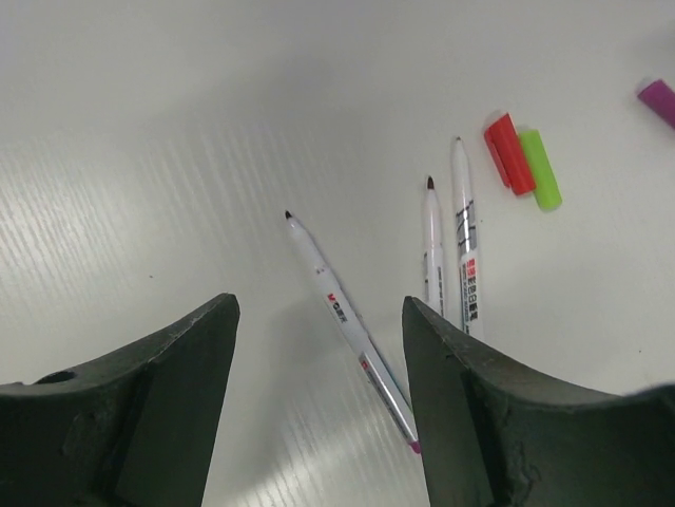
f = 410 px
As seen in the frame, should the magenta cap at (x=657, y=94) be carried up or down to reach the green cap at (x=546, y=194)?
A) down B) up

A) down

fingertips to the right of the magenta cap at (x=657, y=94)?
A) Yes B) No

B) No

Looking across the image horizontally, which side of the gripper fingers is the red cap at (x=502, y=142) on?
A) right B) left

A) right

which direction does the magenta cap at (x=657, y=94) need to be dragged to reach the green cap at (x=546, y=194), right or left?
A) left B) right

A) left

